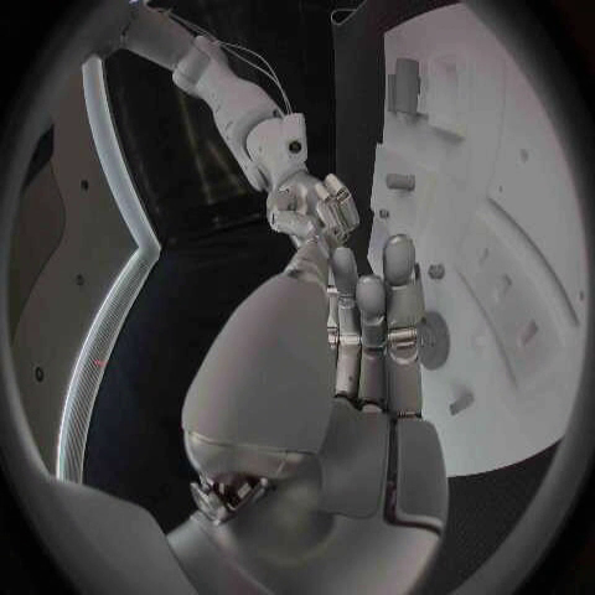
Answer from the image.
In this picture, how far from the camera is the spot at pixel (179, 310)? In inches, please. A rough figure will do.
40 in
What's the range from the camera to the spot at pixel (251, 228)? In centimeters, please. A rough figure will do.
133 cm
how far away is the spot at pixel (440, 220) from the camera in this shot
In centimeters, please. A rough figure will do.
14 cm
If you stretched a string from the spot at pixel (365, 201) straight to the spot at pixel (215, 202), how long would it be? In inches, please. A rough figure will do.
52 in
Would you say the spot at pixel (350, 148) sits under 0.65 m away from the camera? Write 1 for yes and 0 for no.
1
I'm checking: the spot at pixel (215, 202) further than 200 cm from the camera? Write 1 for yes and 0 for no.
0
